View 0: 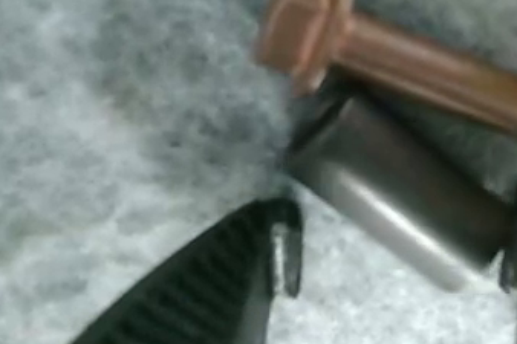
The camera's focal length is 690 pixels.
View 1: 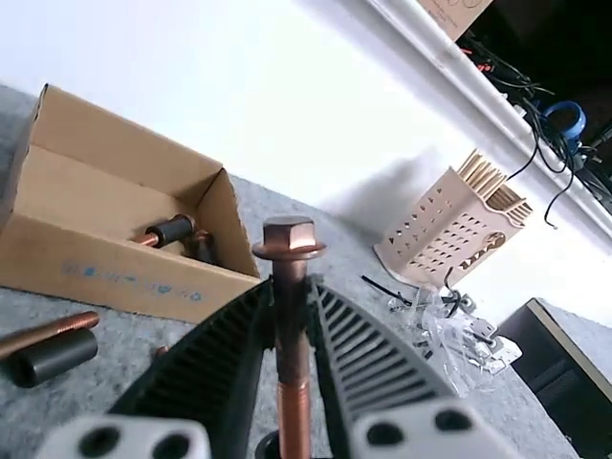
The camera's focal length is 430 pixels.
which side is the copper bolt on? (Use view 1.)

left

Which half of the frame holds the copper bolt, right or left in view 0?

right

